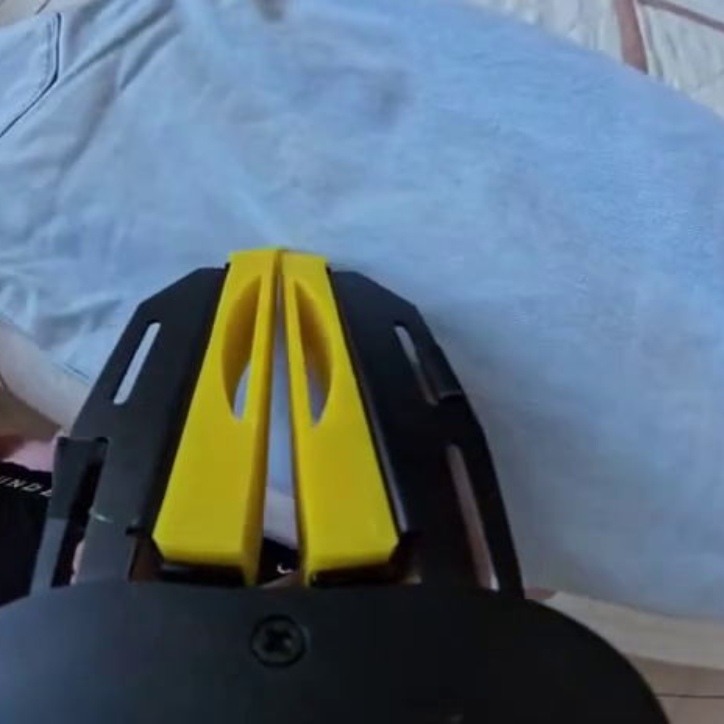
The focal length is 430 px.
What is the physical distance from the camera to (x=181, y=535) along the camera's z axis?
6.1cm

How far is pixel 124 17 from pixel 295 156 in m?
0.210

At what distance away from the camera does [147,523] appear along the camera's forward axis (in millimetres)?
62

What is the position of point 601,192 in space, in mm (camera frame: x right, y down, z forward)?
(103, -67, 162)

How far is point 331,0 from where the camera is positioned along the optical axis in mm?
199

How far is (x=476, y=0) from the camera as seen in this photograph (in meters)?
0.212

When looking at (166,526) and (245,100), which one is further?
(245,100)

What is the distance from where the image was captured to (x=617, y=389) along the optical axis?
15.1 cm

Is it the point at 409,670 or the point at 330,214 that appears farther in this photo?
the point at 330,214

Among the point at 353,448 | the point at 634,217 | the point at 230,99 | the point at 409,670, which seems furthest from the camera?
the point at 230,99

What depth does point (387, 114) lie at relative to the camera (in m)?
0.184

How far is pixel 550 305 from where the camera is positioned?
0.520 feet

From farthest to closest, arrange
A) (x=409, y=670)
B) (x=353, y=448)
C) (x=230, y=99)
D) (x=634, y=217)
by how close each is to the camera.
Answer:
(x=230, y=99) > (x=634, y=217) > (x=353, y=448) > (x=409, y=670)

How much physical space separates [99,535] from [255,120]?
0.657 feet

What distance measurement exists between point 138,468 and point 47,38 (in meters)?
0.384

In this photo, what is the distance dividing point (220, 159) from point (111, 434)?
0.166m

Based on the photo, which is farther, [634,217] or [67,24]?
[67,24]

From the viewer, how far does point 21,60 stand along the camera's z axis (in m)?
0.231

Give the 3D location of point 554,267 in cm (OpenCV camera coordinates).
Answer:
(7.5, -3.5, 16.0)

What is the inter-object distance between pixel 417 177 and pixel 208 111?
11.8cm

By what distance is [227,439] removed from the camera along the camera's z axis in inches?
2.92

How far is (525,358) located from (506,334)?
0.036ft

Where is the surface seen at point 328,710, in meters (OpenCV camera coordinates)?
(-0.002, 0.041, 0.043)
